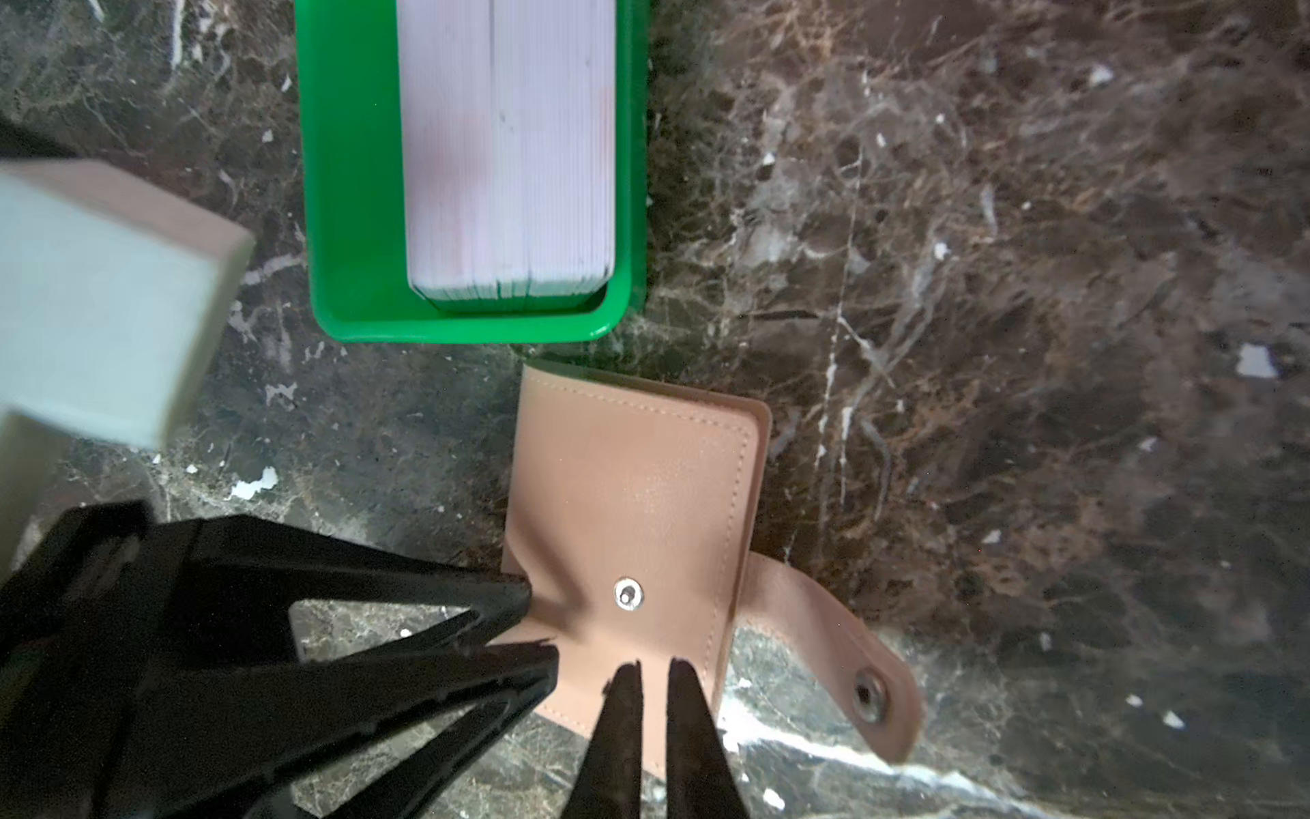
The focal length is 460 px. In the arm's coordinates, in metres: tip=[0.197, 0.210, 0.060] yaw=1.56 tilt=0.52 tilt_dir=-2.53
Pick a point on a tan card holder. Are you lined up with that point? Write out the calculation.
Tan card holder: at (638, 458)
Where the gripper would land: (684, 622)
Gap right in the picture ≈ -0.012 m
Gap up in the picture ≈ 0.040 m
Picture right, in the arm's axes = (cos(yaw), sin(yaw)) = (cos(1.56), sin(1.56)) = (0.011, 1.000)
Picture up, in the arm's axes = (-sin(yaw), cos(yaw)) = (-1.000, 0.011)
Move = gap right × picture right + gap up × picture up = -0.012 × (0.011, 1.000) + 0.040 × (-1.000, 0.011) = (-0.040, -0.012) m
New position = tip + move = (0.197, 0.210) + (-0.040, -0.012) = (0.157, 0.198) m
Length of the move = √((-0.040)² + (-0.012)²) = 0.042 m
Lined up (within 0.02 m)? 0.042 ≥ 0.02, so no
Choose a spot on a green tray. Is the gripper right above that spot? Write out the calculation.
Green tray: at (366, 302)
Where the gripper would land: (684, 622)
Gap right in the picture ≈ -0.089 m
Gap up in the picture ≈ 0.080 m
Picture right, in the arm's axes = (cos(yaw), sin(yaw)) = (cos(1.56), sin(1.56)) = (0.011, 1.000)
Picture up, in the arm's axes = (-sin(yaw), cos(yaw)) = (-1.000, 0.011)
Move = gap right × picture right + gap up × picture up = -0.089 × (0.011, 1.000) + 0.080 × (-1.000, 0.011) = (-0.081, -0.088) m
New position = tip + move = (0.197, 0.210) + (-0.081, -0.088) = (0.116, 0.122) m
Length of the move = √((-0.081)² + (-0.088)²) = 0.120 m
Lined up (within 0.02 m)? 0.120 ≥ 0.02, so no
